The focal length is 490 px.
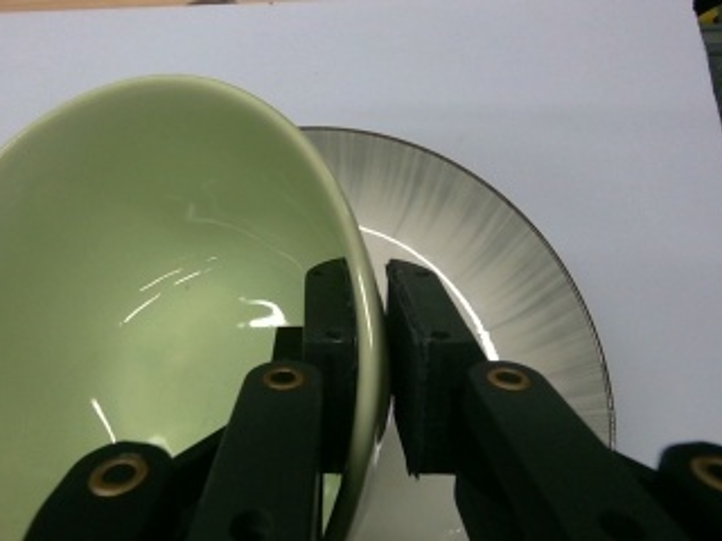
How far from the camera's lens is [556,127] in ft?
0.655

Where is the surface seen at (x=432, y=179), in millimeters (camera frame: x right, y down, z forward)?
(23, -30, 163)

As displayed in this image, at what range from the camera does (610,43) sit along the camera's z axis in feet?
0.710

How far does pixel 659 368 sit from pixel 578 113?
103mm

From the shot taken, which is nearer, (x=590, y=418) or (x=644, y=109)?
(x=590, y=418)

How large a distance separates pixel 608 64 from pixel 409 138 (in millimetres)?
89

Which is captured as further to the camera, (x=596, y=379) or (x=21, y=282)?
(x=596, y=379)

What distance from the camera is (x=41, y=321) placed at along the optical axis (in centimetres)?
10.6

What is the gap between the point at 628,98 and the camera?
202mm

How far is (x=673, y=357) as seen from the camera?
6.18 inches

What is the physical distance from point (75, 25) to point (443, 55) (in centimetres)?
20.7

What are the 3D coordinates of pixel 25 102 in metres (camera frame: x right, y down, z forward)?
(-0.173, -0.087, 0.239)

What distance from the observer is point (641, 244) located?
174mm

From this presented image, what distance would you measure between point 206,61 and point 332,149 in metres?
0.114

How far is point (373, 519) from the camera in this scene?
0.141 m

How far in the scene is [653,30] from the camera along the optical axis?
0.218 m

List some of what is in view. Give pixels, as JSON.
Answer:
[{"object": "bowl", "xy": [109, 327]}]

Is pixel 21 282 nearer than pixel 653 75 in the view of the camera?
Yes
